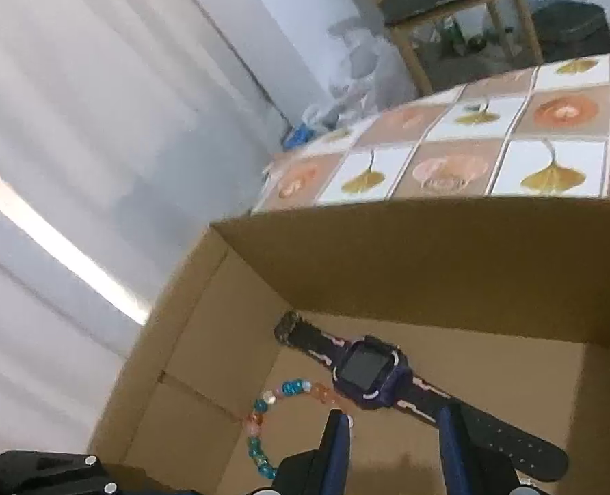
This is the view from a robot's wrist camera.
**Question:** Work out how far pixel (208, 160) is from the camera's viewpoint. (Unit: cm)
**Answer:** 150.2 cm

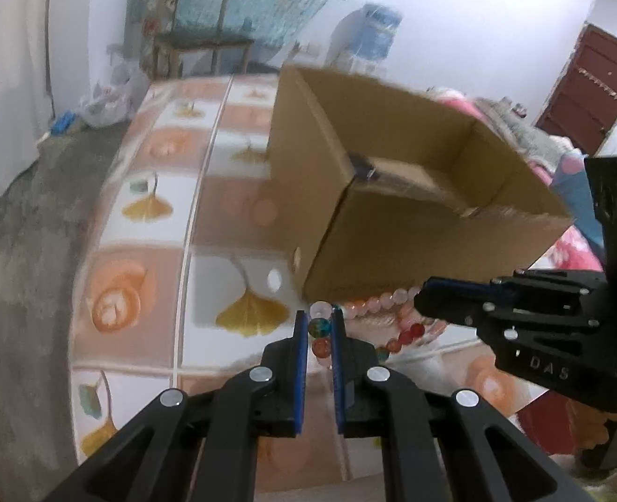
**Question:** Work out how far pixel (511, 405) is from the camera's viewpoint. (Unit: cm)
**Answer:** 18.4 cm

